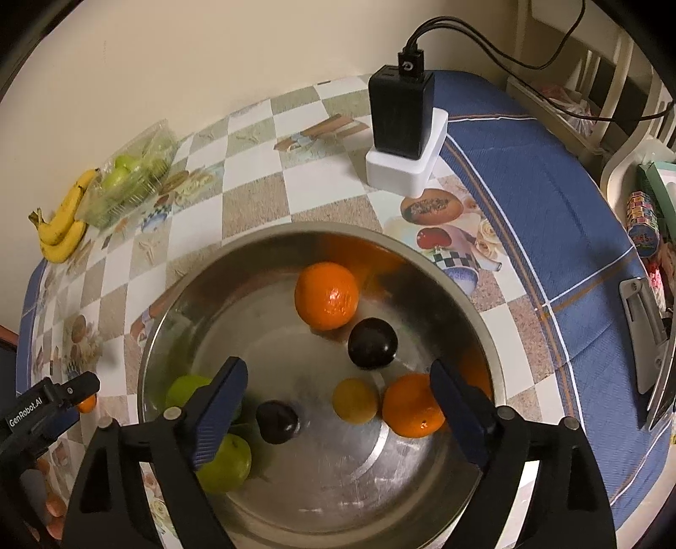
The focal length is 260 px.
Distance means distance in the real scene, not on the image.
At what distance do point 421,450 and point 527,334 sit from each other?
103 mm

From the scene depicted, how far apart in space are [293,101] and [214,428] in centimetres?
36.3

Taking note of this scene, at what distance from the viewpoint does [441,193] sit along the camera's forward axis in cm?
19.3

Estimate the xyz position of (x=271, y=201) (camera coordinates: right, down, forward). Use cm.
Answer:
(-5.9, -8.0, 21.7)

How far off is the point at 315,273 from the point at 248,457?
119mm

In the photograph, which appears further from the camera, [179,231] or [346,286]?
[179,231]

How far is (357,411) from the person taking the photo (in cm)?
12.7

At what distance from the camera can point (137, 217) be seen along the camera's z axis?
25.3 centimetres

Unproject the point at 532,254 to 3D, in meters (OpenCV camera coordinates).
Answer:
(0.154, -0.028, 0.160)

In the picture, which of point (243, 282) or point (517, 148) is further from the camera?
point (517, 148)

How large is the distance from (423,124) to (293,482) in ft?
0.821

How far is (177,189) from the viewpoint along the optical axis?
0.254 m

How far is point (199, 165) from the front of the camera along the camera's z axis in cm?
26.5

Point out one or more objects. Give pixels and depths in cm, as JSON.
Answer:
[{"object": "small yellow fruit", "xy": [355, 400], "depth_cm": 12.9}, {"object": "steel bowl", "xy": [282, 359], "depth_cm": 16.3}, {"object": "white box", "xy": [396, 172], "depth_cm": 17.8}]

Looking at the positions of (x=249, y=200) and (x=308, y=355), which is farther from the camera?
(x=249, y=200)

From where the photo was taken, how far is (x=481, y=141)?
8.33 inches

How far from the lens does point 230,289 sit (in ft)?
0.575

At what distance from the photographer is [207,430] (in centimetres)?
6.6
